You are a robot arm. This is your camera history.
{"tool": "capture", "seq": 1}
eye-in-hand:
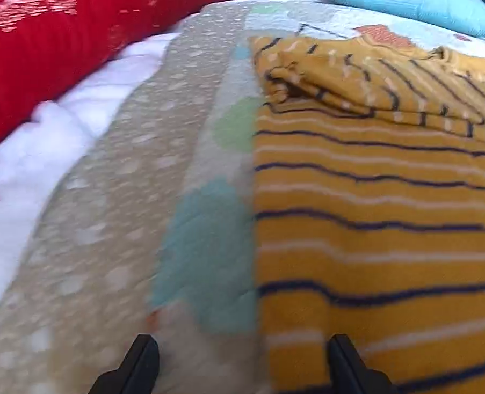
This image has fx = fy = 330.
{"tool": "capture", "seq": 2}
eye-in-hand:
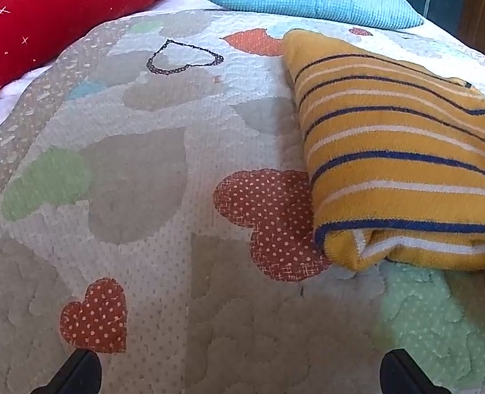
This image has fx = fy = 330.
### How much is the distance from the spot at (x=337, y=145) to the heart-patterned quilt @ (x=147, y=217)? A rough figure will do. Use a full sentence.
The distance separating the spot at (x=337, y=145) and the heart-patterned quilt @ (x=147, y=217) is roughly 126mm.

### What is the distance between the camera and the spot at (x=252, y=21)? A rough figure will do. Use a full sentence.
The spot at (x=252, y=21) is at a depth of 536mm.

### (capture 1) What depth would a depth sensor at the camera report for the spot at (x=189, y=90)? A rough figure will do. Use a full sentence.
The depth of the spot at (x=189, y=90) is 310mm.

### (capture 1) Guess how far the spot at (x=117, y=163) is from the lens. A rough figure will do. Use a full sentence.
The distance between the lens and the spot at (x=117, y=163) is 226mm.

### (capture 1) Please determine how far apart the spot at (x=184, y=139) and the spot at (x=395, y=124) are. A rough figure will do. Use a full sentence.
In the real scene, the spot at (x=184, y=139) and the spot at (x=395, y=124) are separated by 164mm, point to point.

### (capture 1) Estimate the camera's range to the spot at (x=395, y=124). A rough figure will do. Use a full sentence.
The spot at (x=395, y=124) has a depth from the camera of 241mm.

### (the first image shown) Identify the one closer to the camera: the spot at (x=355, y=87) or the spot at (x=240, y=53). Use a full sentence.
Of the spot at (x=355, y=87) and the spot at (x=240, y=53), the one in front from the camera's view is the spot at (x=355, y=87).

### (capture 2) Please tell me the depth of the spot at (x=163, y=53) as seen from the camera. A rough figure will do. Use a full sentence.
The spot at (x=163, y=53) appears at a camera distance of 455mm.

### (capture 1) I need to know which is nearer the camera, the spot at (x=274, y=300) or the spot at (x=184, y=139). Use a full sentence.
Of the two, the spot at (x=274, y=300) and the spot at (x=184, y=139), the one nearest the camera is the spot at (x=274, y=300).

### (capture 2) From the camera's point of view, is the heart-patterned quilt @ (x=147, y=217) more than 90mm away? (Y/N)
Y

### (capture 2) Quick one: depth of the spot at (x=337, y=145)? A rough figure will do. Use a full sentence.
The distance from the camera to the spot at (x=337, y=145) comes out to 180mm.

